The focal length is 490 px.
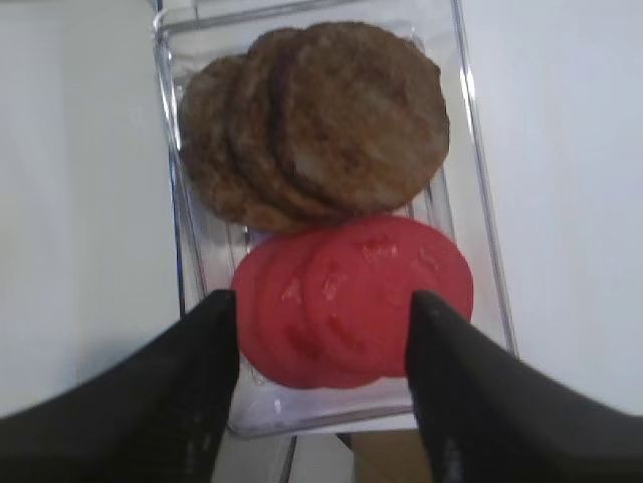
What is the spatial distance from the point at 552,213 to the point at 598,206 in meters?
0.02

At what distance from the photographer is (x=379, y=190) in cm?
21.4

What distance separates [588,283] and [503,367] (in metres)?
0.21

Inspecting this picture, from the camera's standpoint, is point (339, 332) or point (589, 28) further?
point (589, 28)

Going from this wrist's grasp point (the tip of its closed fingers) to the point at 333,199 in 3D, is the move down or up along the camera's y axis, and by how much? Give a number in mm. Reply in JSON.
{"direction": "up", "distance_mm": 36}

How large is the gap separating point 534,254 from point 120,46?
24.4cm

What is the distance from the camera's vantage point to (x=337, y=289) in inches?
9.32

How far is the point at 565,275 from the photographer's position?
26.0cm

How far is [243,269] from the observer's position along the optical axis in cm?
24.4

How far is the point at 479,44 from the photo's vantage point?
25.8 centimetres

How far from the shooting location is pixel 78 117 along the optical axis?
0.855 ft

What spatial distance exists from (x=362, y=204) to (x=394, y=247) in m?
0.04

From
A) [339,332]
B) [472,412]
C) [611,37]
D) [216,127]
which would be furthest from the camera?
[611,37]

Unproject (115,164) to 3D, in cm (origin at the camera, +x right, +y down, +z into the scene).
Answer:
(-11.1, -3.3, 26.1)

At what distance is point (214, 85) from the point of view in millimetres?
211

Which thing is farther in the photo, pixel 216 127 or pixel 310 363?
pixel 310 363

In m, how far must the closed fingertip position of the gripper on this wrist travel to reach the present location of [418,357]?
0.03

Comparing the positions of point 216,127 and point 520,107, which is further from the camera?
point 520,107

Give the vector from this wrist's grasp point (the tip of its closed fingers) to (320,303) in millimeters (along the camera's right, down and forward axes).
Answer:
(-1, 12, 113)

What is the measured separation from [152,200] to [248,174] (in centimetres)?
7.8

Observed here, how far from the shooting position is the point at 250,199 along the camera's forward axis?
0.21 meters

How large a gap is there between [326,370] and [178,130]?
0.13 metres

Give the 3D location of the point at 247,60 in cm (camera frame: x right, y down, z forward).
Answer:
(-3.3, -7.0, 21.0)

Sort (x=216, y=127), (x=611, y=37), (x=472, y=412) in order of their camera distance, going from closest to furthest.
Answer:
(x=472, y=412)
(x=216, y=127)
(x=611, y=37)

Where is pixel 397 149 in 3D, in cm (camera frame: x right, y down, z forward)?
(3.3, -3.5, 22.1)

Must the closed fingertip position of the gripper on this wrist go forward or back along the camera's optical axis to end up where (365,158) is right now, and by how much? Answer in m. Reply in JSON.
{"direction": "forward", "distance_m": 0.091}

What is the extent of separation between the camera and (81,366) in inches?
10.36
